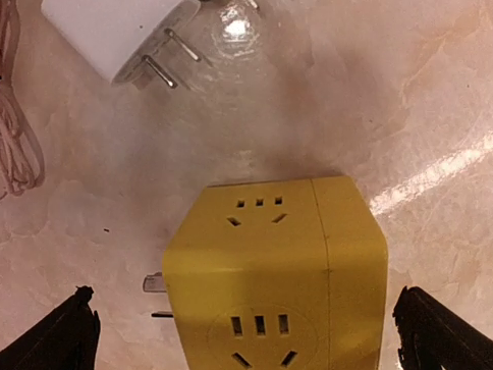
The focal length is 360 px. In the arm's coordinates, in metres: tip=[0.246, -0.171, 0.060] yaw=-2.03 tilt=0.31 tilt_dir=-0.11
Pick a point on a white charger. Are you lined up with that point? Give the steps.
White charger: pixel (113, 3)
Where the gripper would land: (244, 315)
Gap right in the picture ≈ -0.043 m
Gap up in the picture ≈ 0.091 m
Picture right, in the arm's axes = (cos(yaw), sin(yaw)) = (cos(-2.03), sin(-2.03)) = (-0.443, -0.896)
Picture up, in the arm's axes = (-sin(yaw), cos(yaw)) = (0.896, -0.443)
Move = gap right × picture right + gap up × picture up = -0.043 × (-0.443, -0.896) + 0.091 × (0.896, -0.443) = (0.101, -0.002) m
Goal = tip + move = (0.246, -0.171) + (0.101, -0.002) = (0.347, -0.173) m
Length of the move = √(0.101² + (-0.002)²) = 0.101 m
Lined up (within 0.02 m)? 0.101 ≥ 0.02, so no
